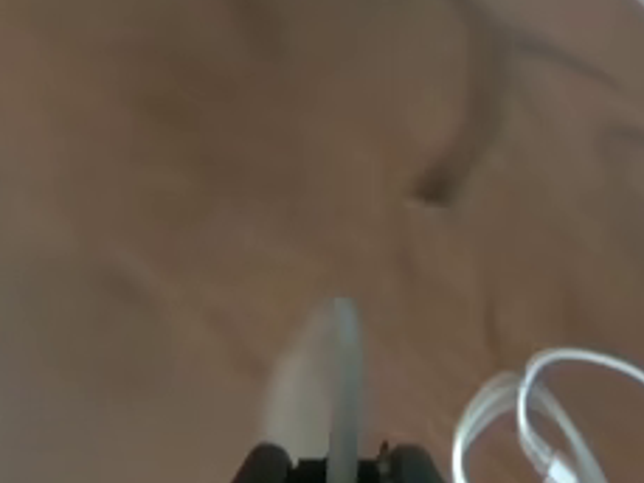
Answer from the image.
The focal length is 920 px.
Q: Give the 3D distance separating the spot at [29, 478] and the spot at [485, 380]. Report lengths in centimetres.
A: 24.9 cm
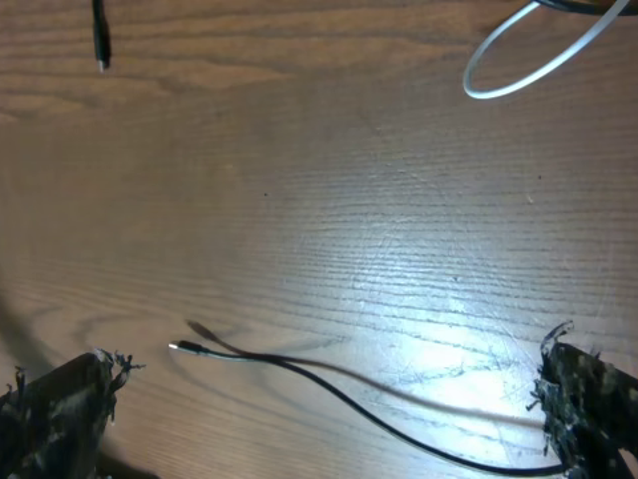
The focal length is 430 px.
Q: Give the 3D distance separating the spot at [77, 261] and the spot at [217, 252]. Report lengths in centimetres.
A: 16.2 cm
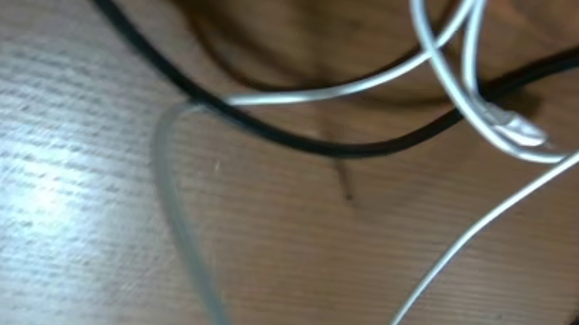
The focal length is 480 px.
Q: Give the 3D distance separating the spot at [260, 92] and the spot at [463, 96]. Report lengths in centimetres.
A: 6.9 cm
